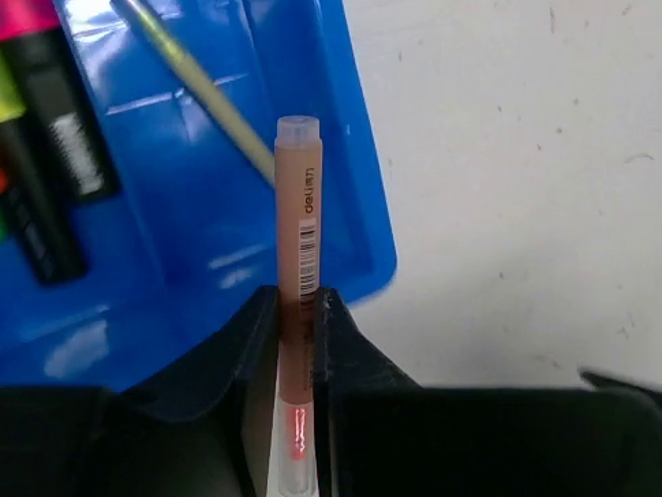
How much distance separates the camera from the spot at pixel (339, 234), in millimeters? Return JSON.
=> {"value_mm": 244}
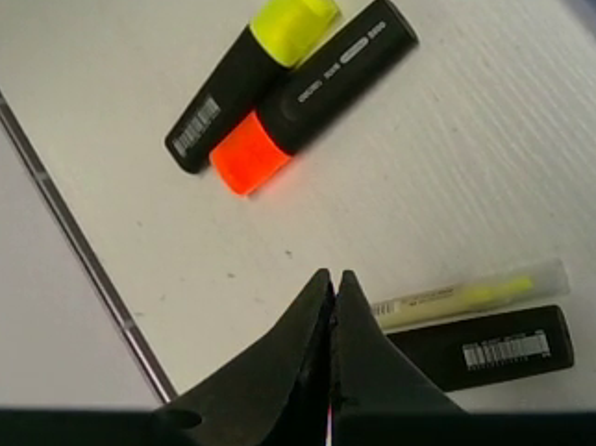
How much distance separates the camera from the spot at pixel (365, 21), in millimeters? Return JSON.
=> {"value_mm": 282}
